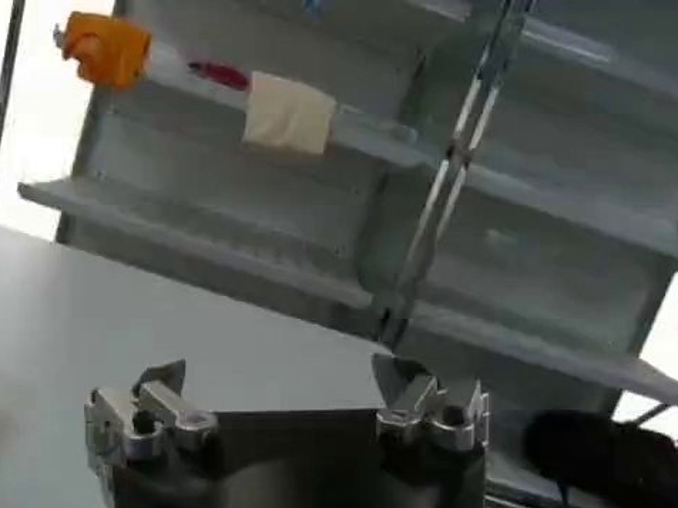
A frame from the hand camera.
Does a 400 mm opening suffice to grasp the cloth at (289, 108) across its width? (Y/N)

Y

